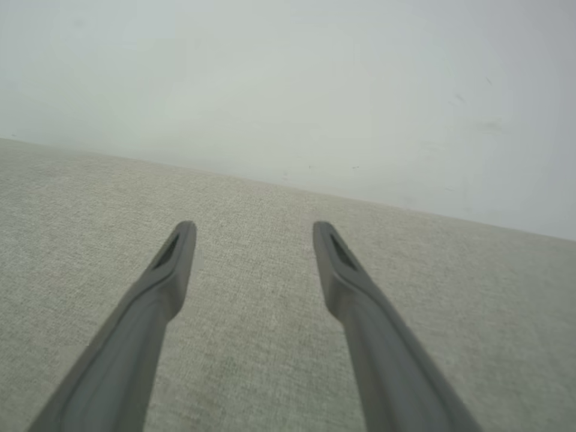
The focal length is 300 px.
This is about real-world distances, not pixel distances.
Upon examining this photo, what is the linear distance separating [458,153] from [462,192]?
0.06 metres

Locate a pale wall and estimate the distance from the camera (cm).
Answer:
[288, 90], 44.5 cm

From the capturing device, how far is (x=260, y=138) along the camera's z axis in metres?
0.49

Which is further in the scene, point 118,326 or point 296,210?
point 296,210

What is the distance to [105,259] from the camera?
0.621 feet

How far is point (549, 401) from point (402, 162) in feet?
1.18

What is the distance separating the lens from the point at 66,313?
0.495 feet

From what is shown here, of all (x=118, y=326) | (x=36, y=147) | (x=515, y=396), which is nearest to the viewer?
(x=118, y=326)

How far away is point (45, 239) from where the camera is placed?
197 mm

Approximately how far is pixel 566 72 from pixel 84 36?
708 millimetres

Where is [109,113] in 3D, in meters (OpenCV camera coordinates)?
(-0.341, -0.198, 0.517)

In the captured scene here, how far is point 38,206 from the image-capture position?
0.23 metres

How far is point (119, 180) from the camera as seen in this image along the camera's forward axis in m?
0.30

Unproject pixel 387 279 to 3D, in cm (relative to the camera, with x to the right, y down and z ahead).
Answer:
(6.9, 4.5, 21.7)

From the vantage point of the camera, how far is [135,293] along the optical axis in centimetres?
7.4

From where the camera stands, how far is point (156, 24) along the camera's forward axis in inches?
16.90

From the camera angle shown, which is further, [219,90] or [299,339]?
[219,90]

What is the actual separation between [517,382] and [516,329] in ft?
0.14
